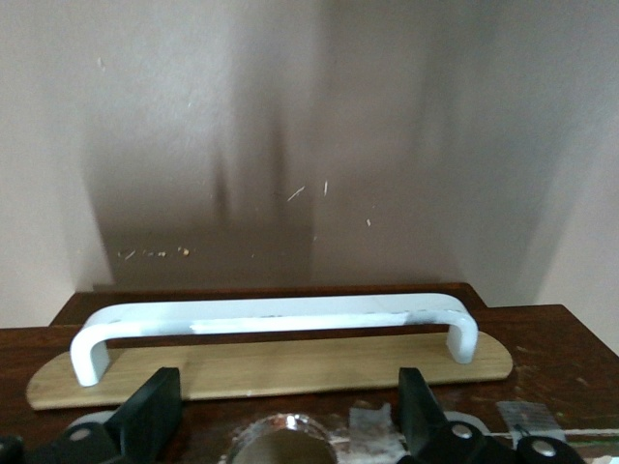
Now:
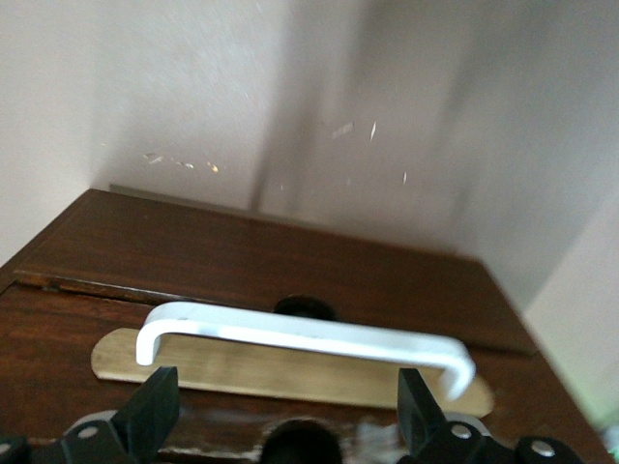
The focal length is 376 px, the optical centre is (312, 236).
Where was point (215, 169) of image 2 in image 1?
[186, 253]
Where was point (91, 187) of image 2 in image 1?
[76, 291]
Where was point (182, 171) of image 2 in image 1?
[156, 261]
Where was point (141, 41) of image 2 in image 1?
[91, 156]
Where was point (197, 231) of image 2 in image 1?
hidden
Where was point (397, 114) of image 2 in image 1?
[344, 168]
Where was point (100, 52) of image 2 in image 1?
[57, 174]
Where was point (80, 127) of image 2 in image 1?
[54, 240]
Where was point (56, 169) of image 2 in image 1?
[41, 281]
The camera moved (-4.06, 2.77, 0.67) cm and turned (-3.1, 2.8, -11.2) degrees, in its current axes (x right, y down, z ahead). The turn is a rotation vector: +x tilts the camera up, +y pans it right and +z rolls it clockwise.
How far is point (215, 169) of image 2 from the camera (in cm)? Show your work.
Same point in image 1: (186, 253)
Lens distortion: small
Without the rotation = (186, 253) rotated by (3.1, -2.8, 11.2) degrees = (166, 206)
Shift in x = 166 - 215 = -49 px
Pixels from centre = 166 - 312 = -146 px
Depth = (focal length * move right - pixels from centre * move ahead) / shift = (376 * (-4.06) - (-146) * 0.67) / (-49) = (-1526.56 - (-97.82)) / (-49) = -1428.74 / (-49) = 29.2 cm
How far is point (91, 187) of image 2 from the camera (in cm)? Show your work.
Same point in image 1: (76, 291)
Lens distortion: small
Without the rotation = (76, 291) rotated by (3.1, -2.8, 11.2) degrees = (46, 222)
Shift in x = 46 - 91 = -45 px
Pixels from centre = 46 - 312 = -266 px
Depth = (focal length * move right - pixels from centre * move ahead) / shift = (376 * (-4.06) - (-266) * 0.67) / (-45) = (-1526.56 - (-178.22)) / (-45) = -1348.34 / (-45) = 30.0 cm
